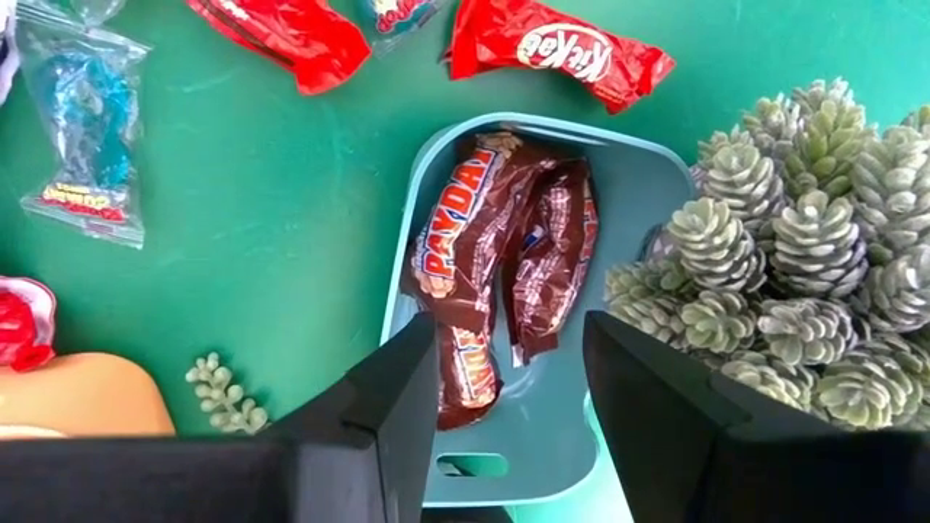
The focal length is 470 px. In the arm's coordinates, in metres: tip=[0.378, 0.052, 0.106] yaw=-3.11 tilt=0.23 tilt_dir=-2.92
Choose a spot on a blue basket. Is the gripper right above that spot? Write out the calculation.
Blue basket: pixel (534, 430)
Going straight down, the gripper lands at: (443, 243)
Error right in the image ≈ 0.045 m
Error up in the image ≈ -0.100 m
Image right, in the arm's axes = (cos(yaw), sin(yaw)) = (cos(-3.11), sin(-3.11)) = (-1.000, -0.032)
Image up, in the arm's axes = (-sin(yaw), cos(yaw)) = (0.032, -1.000)
Move = error right × image right + error up × image up = 0.045 × (-1.000, -0.032) + (-0.100) × (0.032, -1.000) = (-0.048, 0.099) m
Target = tip + move = (0.378, 0.052) + (-0.048, 0.099) = (0.330, 0.151) m
Length of the move = √((-0.048)² + 0.099²) = 0.110 m
Lined up (within 0.02 m)? 0.110 ≥ 0.02, so no
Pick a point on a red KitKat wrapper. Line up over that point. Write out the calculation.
Red KitKat wrapper: pixel (512, 34)
Going straight down, the gripper lands at: (443, 243)
Error right in the image ≈ 0.026 m
Error up in the image ≈ 0.076 m
Image right, in the arm's axes = (cos(yaw), sin(yaw)) = (cos(-3.11), sin(-3.11)) = (-1.000, -0.032)
Image up, in the arm's axes = (-sin(yaw), cos(yaw)) = (0.032, -1.000)
Move = error right × image right + error up × image up = 0.026 × (-1.000, -0.032) + 0.076 × (0.032, -1.000) = (-0.024, -0.077) m
Target = tip + move = (0.378, 0.052) + (-0.024, -0.077) = (0.354, -0.025) m
Length of the move = √((-0.024)² + (-0.077)²) = 0.081 m
Lined up to begin with (within 0.02 m)? 0.081 ≥ 0.02, so no
